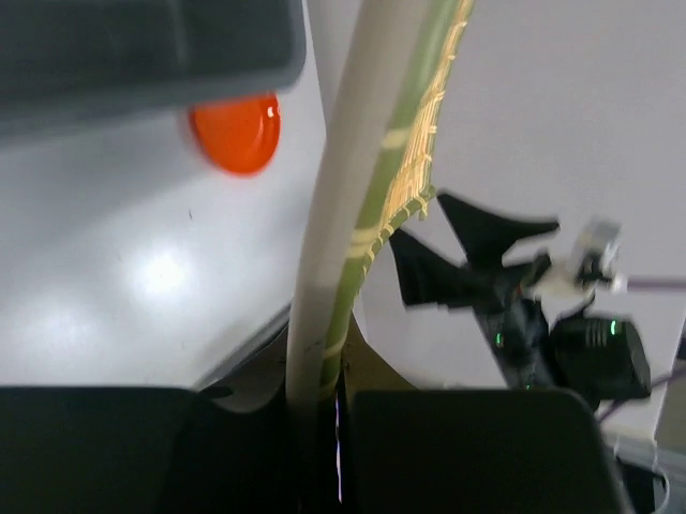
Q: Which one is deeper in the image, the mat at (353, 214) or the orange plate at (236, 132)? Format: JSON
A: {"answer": "orange plate"}
